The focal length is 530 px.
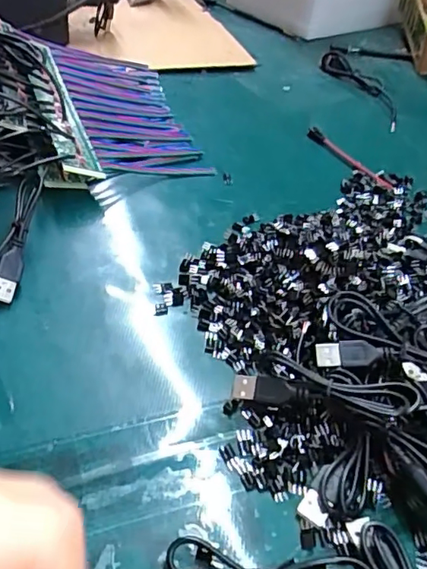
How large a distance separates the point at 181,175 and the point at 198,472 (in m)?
0.24

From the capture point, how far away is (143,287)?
12.79 inches

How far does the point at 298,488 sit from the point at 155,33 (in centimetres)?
53.4

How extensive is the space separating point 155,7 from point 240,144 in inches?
12.53

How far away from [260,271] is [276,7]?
0.46 m

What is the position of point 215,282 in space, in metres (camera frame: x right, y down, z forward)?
(0.001, -0.001, 0.330)

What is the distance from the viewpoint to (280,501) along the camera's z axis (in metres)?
0.25

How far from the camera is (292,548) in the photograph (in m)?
0.23

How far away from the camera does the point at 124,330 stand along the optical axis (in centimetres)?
30.1

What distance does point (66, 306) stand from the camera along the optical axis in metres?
0.31

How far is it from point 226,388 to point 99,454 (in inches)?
2.86

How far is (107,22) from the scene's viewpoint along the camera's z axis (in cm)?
57.6

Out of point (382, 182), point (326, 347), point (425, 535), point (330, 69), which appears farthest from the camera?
point (330, 69)

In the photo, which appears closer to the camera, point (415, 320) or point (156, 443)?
point (156, 443)

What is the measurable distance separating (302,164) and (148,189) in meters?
0.14

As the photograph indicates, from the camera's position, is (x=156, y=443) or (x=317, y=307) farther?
(x=317, y=307)

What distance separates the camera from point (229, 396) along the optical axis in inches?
10.98

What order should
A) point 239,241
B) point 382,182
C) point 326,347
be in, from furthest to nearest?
point 382,182
point 239,241
point 326,347

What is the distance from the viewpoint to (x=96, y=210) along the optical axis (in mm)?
374

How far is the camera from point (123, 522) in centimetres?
23.2

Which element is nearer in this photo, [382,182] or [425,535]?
[425,535]

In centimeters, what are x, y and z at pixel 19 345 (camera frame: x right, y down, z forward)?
(-10.6, 3.3, 28.6)

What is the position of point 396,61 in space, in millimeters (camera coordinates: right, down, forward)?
(215, -263, 632)
